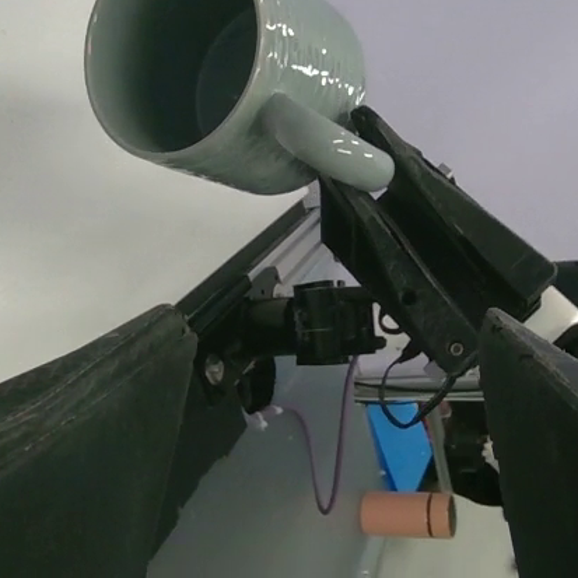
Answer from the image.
Would you advise leaving a bigger empty area for the round grey mug than for the handle on a desk? -> Yes
If this photo is mirrored horizontally, which side of the handle will the round grey mug be on, left or right? -> Right
Splitting the picture with one vertical line so the round grey mug and the handle land on different sides, which side gets the handle: right or left? -> Right
Treating the image as a 2D array with row 0 at the bottom, is the handle in a higher-numbered row than the round grey mug? -> No
